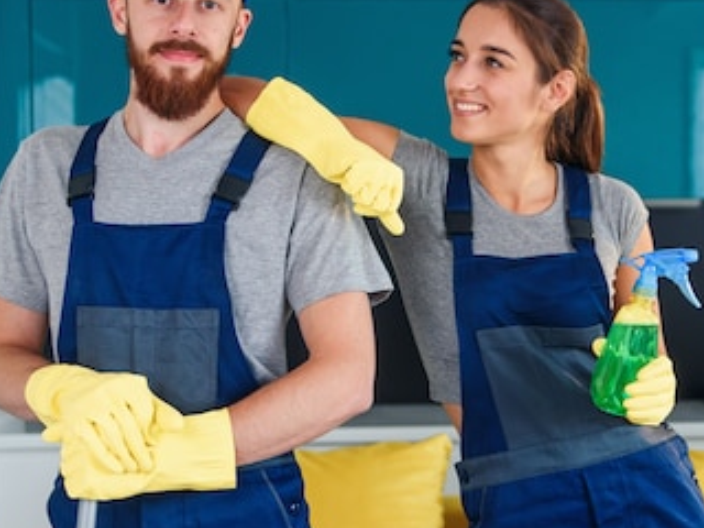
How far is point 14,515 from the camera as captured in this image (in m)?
3.80

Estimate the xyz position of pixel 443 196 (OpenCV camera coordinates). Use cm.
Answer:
(13, -10, 230)

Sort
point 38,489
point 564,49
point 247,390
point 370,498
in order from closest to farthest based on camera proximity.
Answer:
1. point 247,390
2. point 564,49
3. point 370,498
4. point 38,489

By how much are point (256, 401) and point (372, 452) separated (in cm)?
134

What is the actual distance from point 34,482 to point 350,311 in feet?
6.55

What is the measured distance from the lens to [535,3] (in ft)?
7.62

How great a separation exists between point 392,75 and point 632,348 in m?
1.98

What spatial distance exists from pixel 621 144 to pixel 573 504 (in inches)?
78.0

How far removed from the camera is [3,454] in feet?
12.4

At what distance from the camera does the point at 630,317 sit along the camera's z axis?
2.16 m

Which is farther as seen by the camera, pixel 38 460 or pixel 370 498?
pixel 38 460

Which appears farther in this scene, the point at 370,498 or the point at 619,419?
the point at 370,498

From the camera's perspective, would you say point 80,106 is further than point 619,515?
Yes

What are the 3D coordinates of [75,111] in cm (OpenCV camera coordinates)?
(-67, -37, 404)

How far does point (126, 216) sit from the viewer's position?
197 cm

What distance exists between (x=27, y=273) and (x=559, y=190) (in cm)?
78

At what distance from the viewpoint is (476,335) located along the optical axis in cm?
225

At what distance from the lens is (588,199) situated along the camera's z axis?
7.69 feet

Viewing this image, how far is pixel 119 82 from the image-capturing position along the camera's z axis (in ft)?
13.2

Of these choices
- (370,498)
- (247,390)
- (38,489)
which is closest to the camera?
(247,390)

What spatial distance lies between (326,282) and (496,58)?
512 millimetres

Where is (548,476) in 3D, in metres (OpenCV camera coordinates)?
(0.27, 0.29, 2.22)

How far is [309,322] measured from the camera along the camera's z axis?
1.99m
